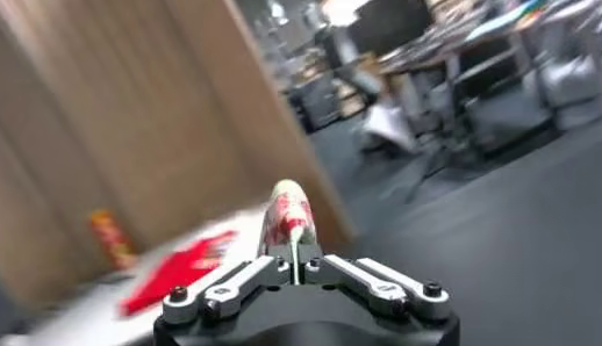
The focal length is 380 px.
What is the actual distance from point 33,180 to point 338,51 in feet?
7.357

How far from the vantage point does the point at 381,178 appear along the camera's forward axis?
3.136 m

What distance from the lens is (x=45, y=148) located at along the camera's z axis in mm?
1428

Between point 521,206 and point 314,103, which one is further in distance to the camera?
point 314,103

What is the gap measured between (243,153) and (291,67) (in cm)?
516.8

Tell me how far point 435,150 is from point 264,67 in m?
2.389

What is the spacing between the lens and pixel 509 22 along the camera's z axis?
5.704ft

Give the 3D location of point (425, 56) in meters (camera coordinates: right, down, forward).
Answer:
(0.796, -0.747, 2.462)

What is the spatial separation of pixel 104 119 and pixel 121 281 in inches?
22.45

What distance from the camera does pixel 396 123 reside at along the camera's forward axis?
338.1 centimetres

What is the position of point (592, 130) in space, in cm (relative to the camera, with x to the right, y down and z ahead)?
(44.7, -6.6, 60.7)

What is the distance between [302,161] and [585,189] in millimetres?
688

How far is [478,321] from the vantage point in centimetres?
38.8

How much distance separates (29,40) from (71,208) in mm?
680

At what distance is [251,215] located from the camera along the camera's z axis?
3.513 feet

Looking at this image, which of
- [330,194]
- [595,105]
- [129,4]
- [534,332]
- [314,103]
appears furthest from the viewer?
[314,103]

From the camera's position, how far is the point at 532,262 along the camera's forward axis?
425mm

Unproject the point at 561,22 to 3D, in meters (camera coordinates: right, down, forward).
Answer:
(0.975, -0.564, 1.457)

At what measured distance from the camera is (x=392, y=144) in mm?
3581

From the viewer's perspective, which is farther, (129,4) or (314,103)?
(314,103)

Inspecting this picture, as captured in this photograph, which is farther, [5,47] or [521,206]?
[5,47]

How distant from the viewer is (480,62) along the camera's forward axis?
381.9 cm

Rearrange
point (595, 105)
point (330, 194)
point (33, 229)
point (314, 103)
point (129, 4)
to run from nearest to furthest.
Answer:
point (330, 194)
point (129, 4)
point (33, 229)
point (595, 105)
point (314, 103)
